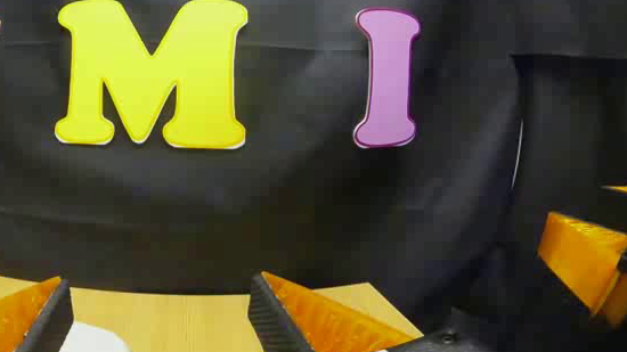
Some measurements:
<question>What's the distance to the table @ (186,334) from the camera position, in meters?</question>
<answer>0.541 m.</answer>
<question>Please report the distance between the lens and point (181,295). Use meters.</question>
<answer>0.651 m.</answer>
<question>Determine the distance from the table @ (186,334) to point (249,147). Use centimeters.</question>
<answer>38.7 cm.</answer>
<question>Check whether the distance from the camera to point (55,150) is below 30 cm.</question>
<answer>No.</answer>
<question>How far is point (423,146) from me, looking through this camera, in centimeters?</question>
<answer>76.9 cm.</answer>
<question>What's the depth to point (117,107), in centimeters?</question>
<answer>53.6 cm.</answer>
